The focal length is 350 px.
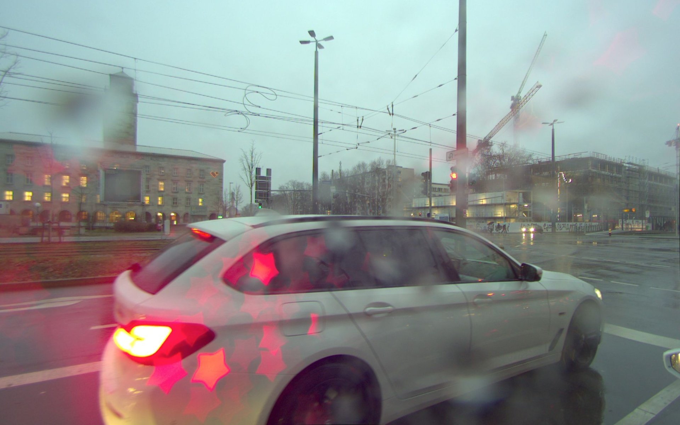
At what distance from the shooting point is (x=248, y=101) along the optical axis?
201cm

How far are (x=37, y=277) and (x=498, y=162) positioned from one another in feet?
49.6

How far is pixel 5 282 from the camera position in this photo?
6.44 metres

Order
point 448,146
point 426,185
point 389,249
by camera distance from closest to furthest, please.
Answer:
point 389,249 → point 448,146 → point 426,185

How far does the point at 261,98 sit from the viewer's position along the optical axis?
1.95 meters

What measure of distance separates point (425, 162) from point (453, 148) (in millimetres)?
1304

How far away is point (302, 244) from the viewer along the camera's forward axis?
228cm

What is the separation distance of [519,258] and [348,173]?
20.3m

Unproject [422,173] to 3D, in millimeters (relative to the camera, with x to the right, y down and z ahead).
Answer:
(3618, -1830, 15734)

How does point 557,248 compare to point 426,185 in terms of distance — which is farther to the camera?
point 426,185

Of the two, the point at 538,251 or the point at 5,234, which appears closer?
the point at 538,251

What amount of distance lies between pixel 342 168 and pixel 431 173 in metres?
9.24

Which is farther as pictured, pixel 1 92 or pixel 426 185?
pixel 426 185

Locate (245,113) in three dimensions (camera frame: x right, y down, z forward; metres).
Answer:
(-0.60, -0.60, 2.16)

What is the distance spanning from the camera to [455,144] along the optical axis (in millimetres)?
14991

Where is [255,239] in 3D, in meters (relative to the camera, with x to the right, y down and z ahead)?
(-0.51, 0.14, 2.05)

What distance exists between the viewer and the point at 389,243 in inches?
102

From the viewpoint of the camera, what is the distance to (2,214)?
7324cm

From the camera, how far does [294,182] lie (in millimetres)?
2491

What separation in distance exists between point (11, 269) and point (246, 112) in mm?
8493

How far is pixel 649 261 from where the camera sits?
11.4 metres

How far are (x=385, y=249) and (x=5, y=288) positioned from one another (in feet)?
24.7

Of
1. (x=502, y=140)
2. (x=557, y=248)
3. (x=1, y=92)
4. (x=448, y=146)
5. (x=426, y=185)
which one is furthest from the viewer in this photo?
(x=426, y=185)
